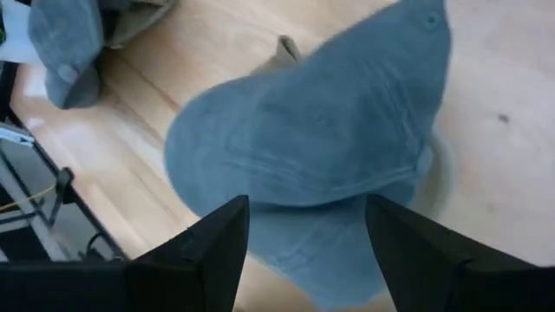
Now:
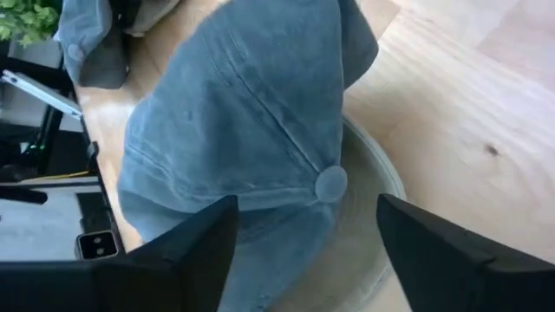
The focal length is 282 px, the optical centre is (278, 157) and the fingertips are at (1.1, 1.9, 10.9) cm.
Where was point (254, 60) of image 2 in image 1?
[400, 76]
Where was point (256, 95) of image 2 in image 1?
[395, 102]
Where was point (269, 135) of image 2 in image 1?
[395, 131]
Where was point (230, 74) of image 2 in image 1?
[380, 88]
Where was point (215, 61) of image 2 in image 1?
[368, 79]
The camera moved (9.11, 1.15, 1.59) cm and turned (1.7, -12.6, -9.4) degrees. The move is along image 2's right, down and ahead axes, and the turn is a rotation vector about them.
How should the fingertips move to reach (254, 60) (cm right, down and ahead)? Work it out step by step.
Same point in image 1: (400, 76)
Lens distortion: small
Corrected for the turn = (400, 76) rotated by (-1.7, 12.6, 9.4) degrees = (495, 104)
Parallax in x = 495 - 254 = 241 px
Pixels from centre = 495 - 278 = 217 px
Depth = (focal length * move right - pixels from centre * move ahead) / parallax = (282 * 9.11 - 217 * 1.59) / 241 = (2569.02 - 345.03) / 241 = 2223.99 / 241 = 9.2 cm
Right of the camera = (x - centre x) * depth / focal length = (254 - 278) * 9.2 / 282 = -0.8 cm
Down from the camera = (y - centre y) * depth / focal length = (60 - 157) * 9.2 / 282 = -3.2 cm
Offset = (right, down, depth) - fingertips = (-0.8, -3.2, 9.2) - (1.1, 1.9, 10.9) = (-1.9, -5.1, -1.7) cm
Is that point where the fingertips would close? no
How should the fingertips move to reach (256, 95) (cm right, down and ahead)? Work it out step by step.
Same point in image 1: (395, 102)
Lens distortion: small
Corrected for the turn = (395, 102) rotated by (-1.7, 12.6, 9.4) degrees = (484, 132)
Parallax in x = 484 - 256 = 228 px
Pixels from centre = 484 - 278 = 206 px
Depth = (focal length * move right - pixels from centre * move ahead) / parallax = (282 * 9.11 - 206 * 1.59) / 228 = (2569.02 - 327.54) / 228 = 2241.48 / 228 = 9.8 cm
Right of the camera = (x - centre x) * depth / focal length = (256 - 278) * 9.8 / 282 = -0.8 cm
Down from the camera = (y - centre y) * depth / focal length = (95 - 157) * 9.8 / 282 = -2.2 cm
Offset = (right, down, depth) - fingertips = (-0.8, -2.2, 9.8) - (1.1, 1.9, 10.9) = (-1.9, -4.1, -1.1) cm
Is that point where the fingertips would close? no
